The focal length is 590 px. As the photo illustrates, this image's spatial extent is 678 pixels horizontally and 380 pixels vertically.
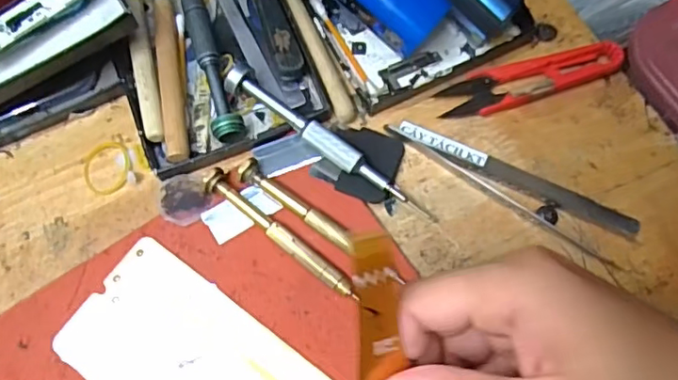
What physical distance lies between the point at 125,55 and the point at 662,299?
301 millimetres

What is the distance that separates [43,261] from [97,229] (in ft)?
0.099

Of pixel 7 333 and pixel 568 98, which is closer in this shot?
pixel 7 333

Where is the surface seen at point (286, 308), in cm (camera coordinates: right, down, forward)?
(-2.5, 5.7, 28.2)

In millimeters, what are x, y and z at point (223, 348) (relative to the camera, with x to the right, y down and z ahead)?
(-54, 75, 277)

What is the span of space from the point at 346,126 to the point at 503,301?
0.483ft

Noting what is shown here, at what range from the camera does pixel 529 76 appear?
0.317 metres

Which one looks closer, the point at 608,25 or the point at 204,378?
the point at 204,378

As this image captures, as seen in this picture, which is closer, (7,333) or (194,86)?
(7,333)

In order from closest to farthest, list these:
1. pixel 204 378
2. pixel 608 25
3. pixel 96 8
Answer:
pixel 204 378 → pixel 96 8 → pixel 608 25

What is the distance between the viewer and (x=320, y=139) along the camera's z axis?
29.5 centimetres

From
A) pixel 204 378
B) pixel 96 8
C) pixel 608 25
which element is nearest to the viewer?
pixel 204 378

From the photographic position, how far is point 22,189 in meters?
0.312

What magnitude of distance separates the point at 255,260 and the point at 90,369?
0.300ft

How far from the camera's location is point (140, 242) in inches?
11.53

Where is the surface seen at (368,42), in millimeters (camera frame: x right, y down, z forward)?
(17, -83, 331)

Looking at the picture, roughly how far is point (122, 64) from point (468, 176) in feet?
0.636

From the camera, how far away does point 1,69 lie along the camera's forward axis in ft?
0.969

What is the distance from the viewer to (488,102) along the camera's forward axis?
31.8 cm

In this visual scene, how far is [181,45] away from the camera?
0.326 m

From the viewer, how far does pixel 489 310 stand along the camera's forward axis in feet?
0.660

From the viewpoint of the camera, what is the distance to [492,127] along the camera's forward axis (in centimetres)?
31.4

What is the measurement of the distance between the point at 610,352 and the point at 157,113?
0.774ft
